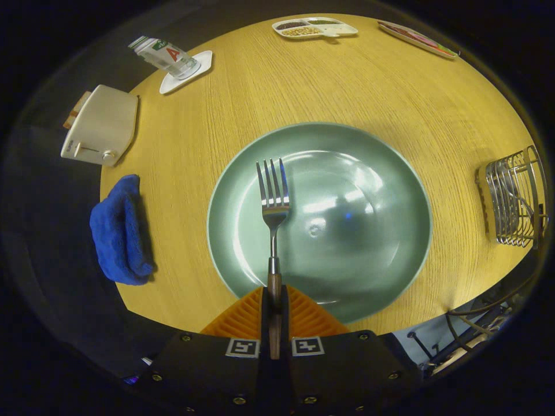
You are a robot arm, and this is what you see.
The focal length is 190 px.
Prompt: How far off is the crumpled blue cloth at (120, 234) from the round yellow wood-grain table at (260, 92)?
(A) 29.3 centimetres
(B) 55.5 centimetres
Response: (A)

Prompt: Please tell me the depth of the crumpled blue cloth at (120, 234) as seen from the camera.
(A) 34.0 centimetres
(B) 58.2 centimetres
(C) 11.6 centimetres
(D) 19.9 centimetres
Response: (D)

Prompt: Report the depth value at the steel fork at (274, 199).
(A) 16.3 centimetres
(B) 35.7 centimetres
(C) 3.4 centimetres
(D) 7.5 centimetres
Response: (A)

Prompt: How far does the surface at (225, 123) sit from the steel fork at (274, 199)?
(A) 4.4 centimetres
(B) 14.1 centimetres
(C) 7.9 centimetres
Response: (B)

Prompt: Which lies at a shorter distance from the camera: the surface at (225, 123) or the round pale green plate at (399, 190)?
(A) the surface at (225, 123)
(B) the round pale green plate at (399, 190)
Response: (B)

